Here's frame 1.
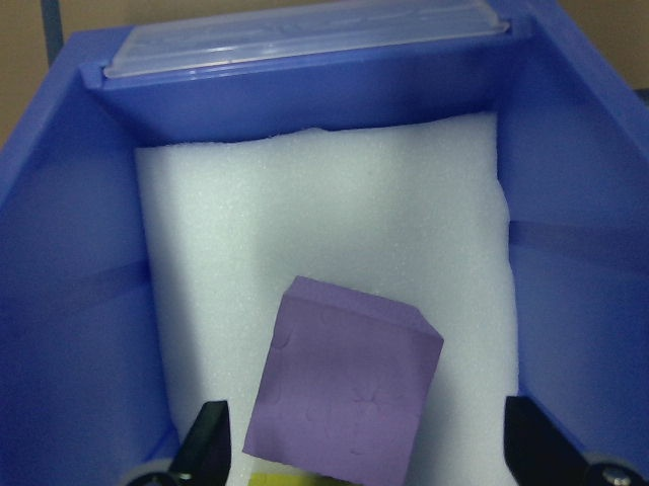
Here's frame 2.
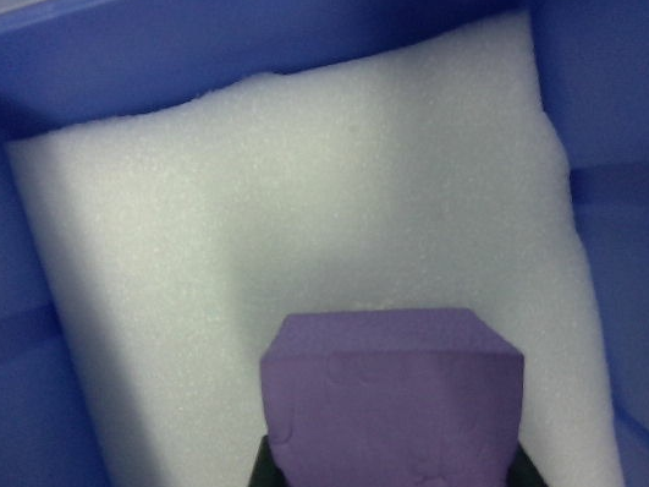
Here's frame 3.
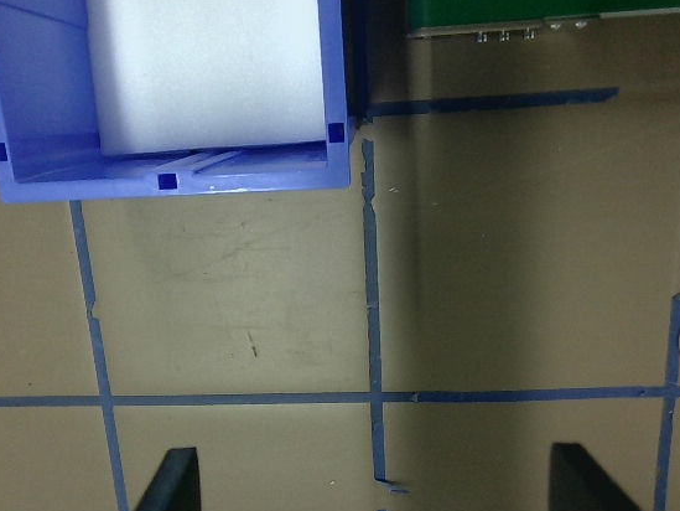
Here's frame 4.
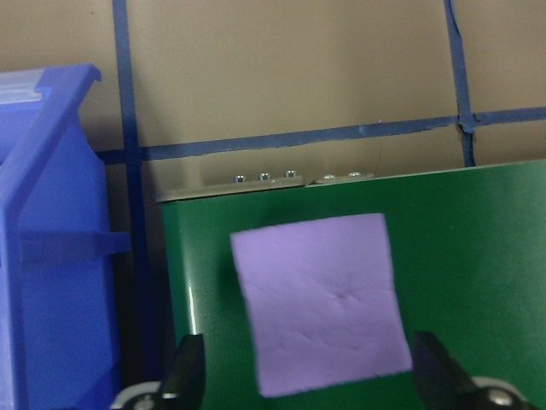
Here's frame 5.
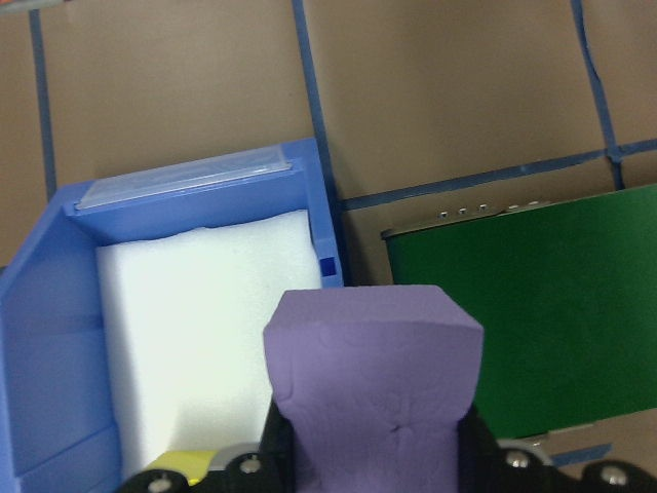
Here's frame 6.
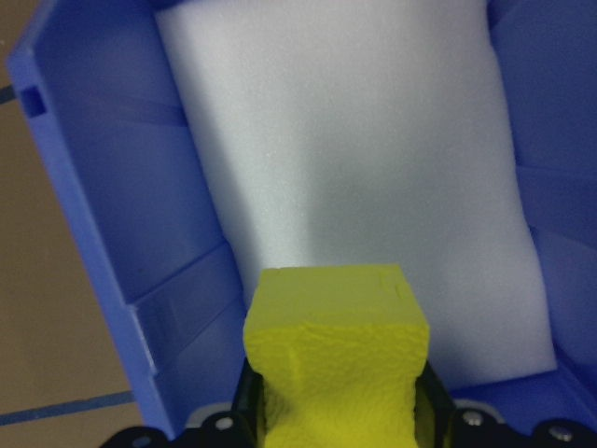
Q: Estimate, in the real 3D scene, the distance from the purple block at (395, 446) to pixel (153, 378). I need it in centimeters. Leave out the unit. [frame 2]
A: 9.6
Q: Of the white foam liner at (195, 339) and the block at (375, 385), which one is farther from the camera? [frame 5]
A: white foam liner
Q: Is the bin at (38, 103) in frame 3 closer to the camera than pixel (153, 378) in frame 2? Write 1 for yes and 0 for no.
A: 0
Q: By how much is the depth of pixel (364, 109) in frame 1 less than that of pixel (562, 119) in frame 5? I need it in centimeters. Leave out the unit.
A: 20.4
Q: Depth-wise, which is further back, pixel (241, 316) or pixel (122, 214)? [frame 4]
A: pixel (122, 214)
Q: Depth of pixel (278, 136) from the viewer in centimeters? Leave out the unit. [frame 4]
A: 28.1
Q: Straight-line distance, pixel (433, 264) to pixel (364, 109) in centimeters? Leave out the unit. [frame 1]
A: 7.5
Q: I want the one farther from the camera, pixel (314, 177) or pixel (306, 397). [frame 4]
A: pixel (314, 177)
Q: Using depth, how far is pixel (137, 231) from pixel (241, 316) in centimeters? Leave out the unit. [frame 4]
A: 11.0
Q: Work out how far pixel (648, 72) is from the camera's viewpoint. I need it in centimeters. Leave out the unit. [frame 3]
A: 37.9
